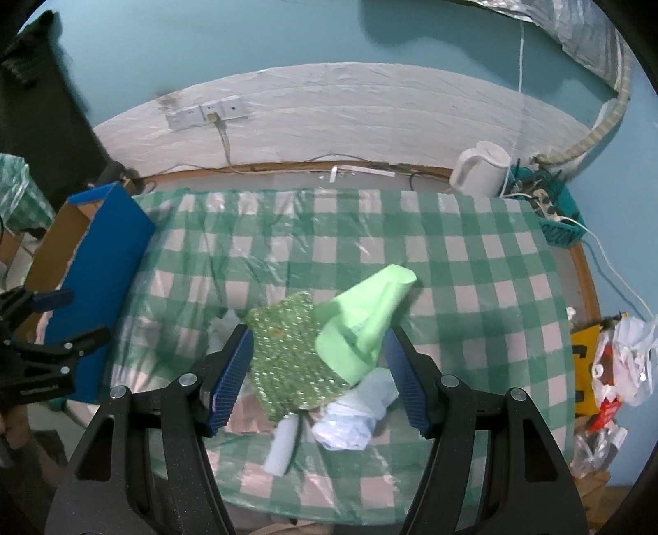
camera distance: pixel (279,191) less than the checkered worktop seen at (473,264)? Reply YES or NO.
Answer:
NO
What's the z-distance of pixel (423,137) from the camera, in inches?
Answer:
It's roughly 28.4 inches from the lens.
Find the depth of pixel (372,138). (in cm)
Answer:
76.9 centimetres from the camera.
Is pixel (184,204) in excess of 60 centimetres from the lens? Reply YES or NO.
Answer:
NO
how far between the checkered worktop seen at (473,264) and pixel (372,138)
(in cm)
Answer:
The distance is about 64.7 centimetres.
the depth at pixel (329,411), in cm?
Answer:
Somewhere near 19.4 centimetres.
